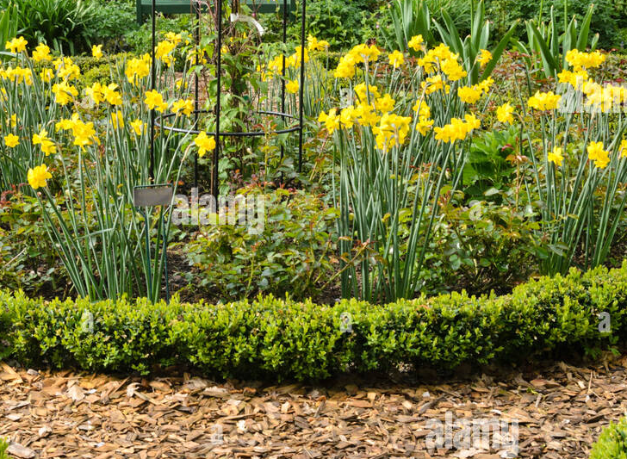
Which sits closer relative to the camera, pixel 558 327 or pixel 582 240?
pixel 558 327

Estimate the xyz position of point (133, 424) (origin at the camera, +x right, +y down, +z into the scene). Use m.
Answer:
(-0.55, 0.59, 2.88)

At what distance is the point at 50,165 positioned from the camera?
400 centimetres

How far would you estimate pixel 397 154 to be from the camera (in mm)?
3441

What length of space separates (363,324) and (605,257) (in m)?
1.23

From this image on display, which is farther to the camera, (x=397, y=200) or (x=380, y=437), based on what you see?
(x=397, y=200)

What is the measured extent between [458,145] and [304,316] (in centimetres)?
120

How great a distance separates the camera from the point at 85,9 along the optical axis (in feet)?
29.4

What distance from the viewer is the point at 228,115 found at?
4.27 metres

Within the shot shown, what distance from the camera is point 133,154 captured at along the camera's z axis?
392 centimetres

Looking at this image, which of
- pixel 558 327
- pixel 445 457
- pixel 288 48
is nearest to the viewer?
pixel 445 457

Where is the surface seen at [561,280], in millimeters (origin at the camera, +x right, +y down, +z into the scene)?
(861, 179, 3478)

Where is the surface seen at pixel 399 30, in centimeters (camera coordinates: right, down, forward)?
(60, -140, 693)

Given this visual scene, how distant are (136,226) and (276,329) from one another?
733 mm

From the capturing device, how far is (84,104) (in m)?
4.57

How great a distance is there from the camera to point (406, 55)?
6.39 metres

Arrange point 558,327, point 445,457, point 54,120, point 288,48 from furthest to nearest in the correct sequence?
point 288,48, point 54,120, point 558,327, point 445,457

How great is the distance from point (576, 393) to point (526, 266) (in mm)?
667

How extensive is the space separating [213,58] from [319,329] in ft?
6.02

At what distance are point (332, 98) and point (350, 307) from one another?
193 cm

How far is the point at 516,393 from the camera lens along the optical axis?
3200mm

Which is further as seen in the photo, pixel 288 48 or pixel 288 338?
pixel 288 48

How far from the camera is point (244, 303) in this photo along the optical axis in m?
3.21
